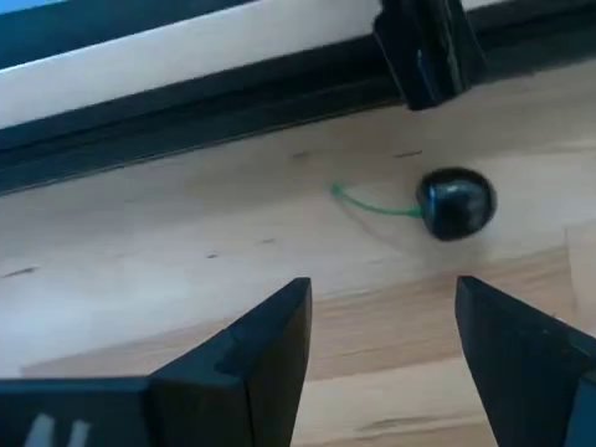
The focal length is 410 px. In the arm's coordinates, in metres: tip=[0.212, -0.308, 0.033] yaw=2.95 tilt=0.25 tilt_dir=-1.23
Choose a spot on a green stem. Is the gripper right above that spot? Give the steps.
Green stem: pixel (400, 211)
Going straight down, the gripper lands at: (393, 259)
Gap right in the image ≈ 0.003 m
Gap up in the image ≈ 0.018 m
Image right, in the arm's axes = (cos(yaw), sin(yaw)) = (cos(2.95), sin(2.95)) = (-0.982, 0.190)
Image up, in the arm's axes = (-sin(yaw), cos(yaw)) = (-0.190, -0.982)
Move = gap right × image right + gap up × image up = 0.003 × (-0.982, 0.190) + 0.018 × (-0.190, -0.982) = (-0.006, -0.017) m
New position = tip + move = (0.212, -0.308) + (-0.006, -0.017) = (0.206, -0.325) m
Length of the move = √((-0.006)² + (-0.017)²) = 0.018 m
Lined up (within 0.02 m)? 0.018 < 0.02, so yes
